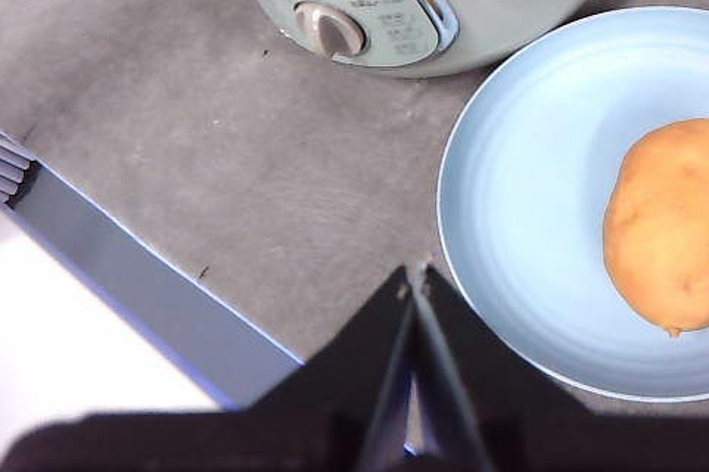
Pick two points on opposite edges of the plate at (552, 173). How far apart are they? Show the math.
True size ≈ 19.8 cm
Edges: (655, 6), (655, 401)
Size in the image = 401 − 6 = 395 px
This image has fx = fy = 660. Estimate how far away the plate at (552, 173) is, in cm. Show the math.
Distance = focal length × true size ÷ size in the image = 660 × 19.8 ÷ 395 = 33.1 cm
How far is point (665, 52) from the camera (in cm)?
36.1
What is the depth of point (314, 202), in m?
0.409
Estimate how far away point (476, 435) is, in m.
0.076
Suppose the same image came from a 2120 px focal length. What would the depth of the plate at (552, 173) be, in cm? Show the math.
Distance = focal length × true size ÷ size in the image = 2120 × 19.8 ÷ 395 = 106.3 cm
